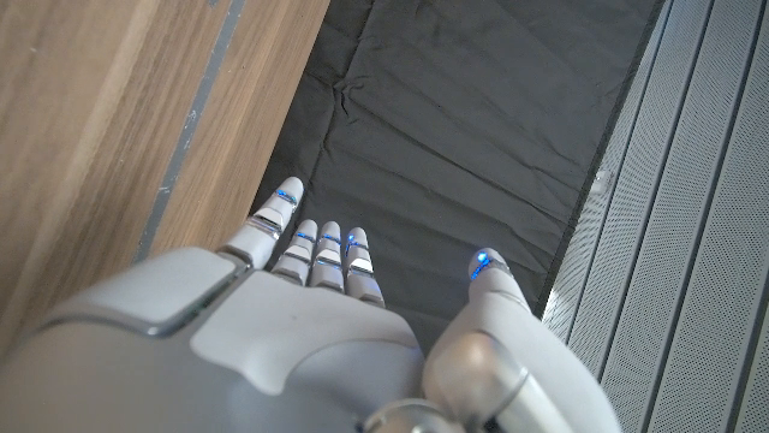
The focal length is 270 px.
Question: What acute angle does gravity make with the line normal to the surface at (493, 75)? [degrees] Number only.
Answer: 85

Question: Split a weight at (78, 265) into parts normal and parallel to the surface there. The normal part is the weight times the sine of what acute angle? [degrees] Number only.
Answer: 90

